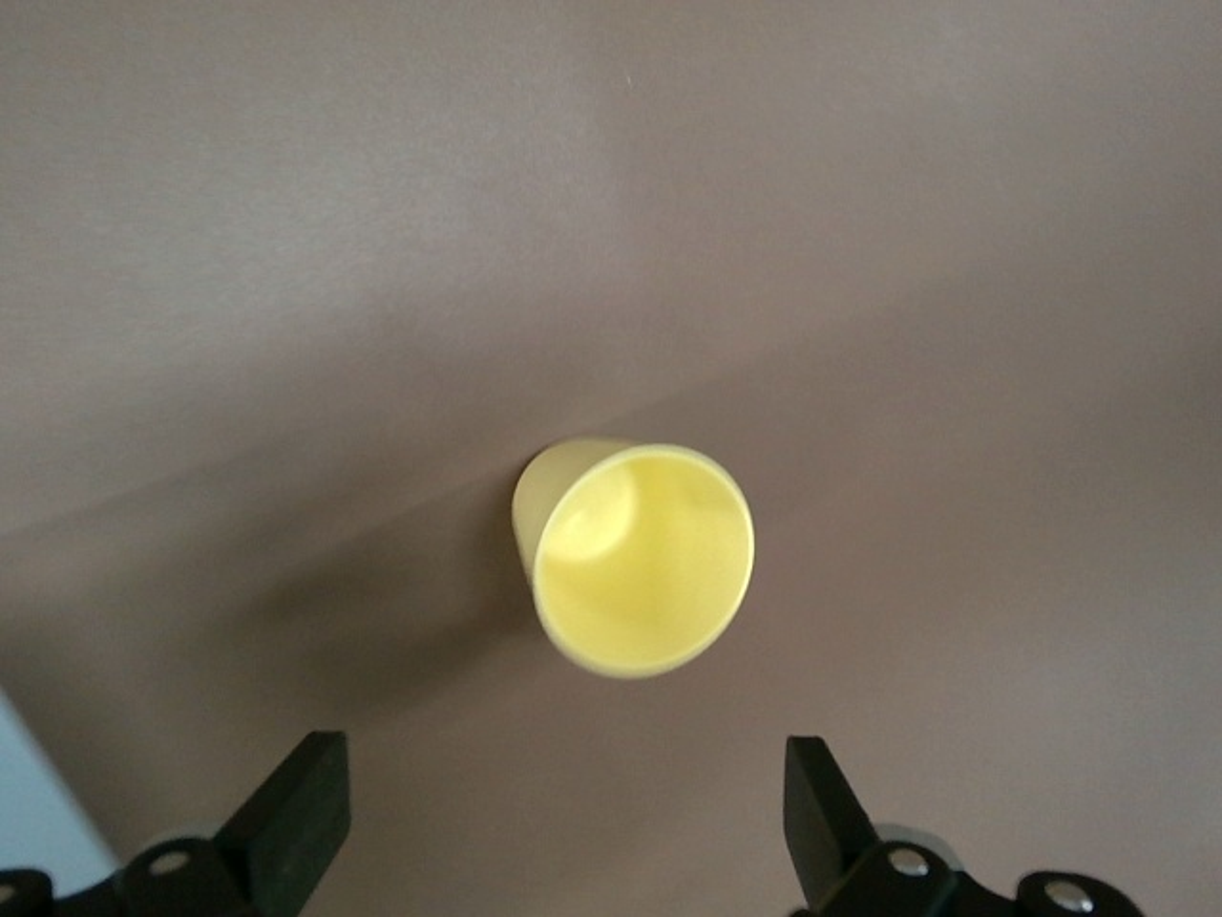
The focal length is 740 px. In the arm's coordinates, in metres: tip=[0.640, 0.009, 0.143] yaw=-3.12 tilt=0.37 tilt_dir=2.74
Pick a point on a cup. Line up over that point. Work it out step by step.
Cup: at (634, 533)
Spot straight below the gripper: (466, 538)
Gap right in the picture: about 0.065 m
Gap up in the picture: about 0.001 m
Picture right, in the arm's axes = (cos(yaw), sin(yaw)) = (cos(-3.12), sin(-3.12)) = (-1.000, -0.022)
Picture up, in the arm's axes = (-sin(yaw), cos(yaw)) = (0.022, -1.000)
Move = gap right * picture right + gap up * picture up = 0.065 * (-1.000, -0.022) + 0.001 * (0.022, -1.000) = (-0.065, -0.002) m
Goal = tip + move = (0.640, 0.009) + (-0.065, -0.002) = (0.575, 0.007) m
Length of the move = sqrt((-0.065)^2 + (-0.002)^2) = 0.065 m
Lined up already (within 0.02 m)? 0.065 >= 0.02, so no
